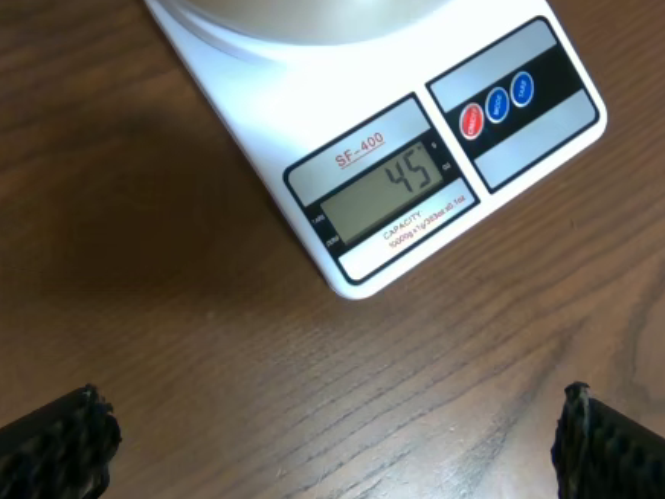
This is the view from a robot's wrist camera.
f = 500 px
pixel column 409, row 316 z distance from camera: 8.6 in
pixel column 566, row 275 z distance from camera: 9.1 in
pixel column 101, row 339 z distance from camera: 7.8 in
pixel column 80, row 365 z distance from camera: 7.7 in
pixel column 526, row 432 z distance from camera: 8.6 in
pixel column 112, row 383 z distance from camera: 7.8 in
